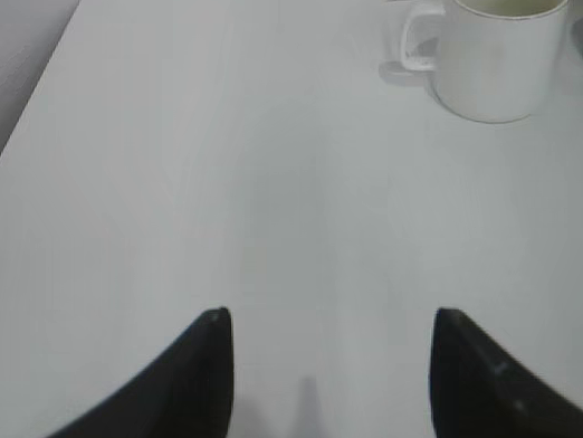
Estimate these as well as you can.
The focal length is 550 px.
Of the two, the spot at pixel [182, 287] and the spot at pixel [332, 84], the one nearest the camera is the spot at pixel [182, 287].
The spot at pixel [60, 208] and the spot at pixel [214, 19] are 26 cm apart.
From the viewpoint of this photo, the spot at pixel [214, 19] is 55 cm away.
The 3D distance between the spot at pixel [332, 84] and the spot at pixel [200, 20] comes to 17 cm.
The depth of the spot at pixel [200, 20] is 55 cm.
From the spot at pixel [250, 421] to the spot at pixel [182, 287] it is 10 cm.
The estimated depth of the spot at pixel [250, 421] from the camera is 29 cm.
